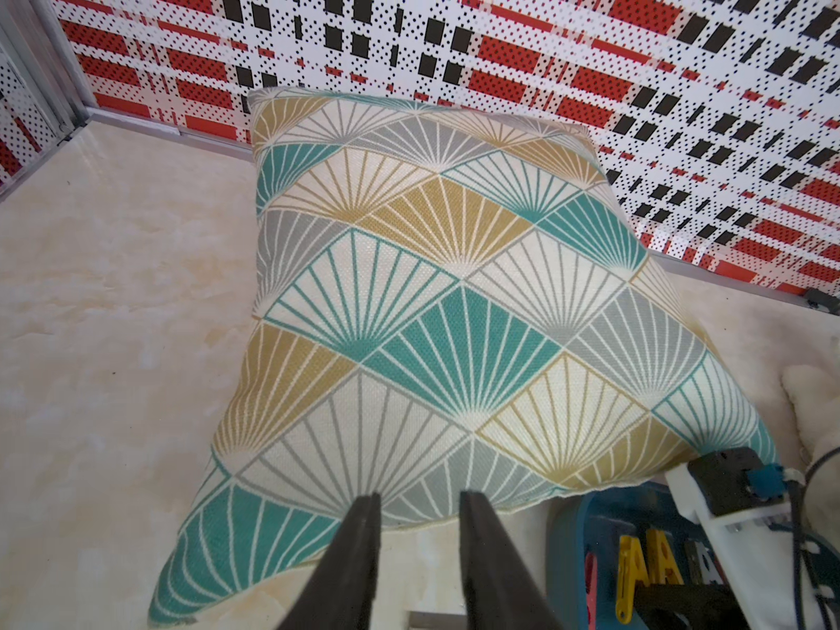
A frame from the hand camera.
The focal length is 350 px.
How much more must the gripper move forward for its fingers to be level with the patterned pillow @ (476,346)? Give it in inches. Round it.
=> 4 inches
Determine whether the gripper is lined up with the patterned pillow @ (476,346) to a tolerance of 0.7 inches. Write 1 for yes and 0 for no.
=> 0
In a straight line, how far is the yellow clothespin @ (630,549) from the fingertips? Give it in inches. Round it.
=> 12 inches
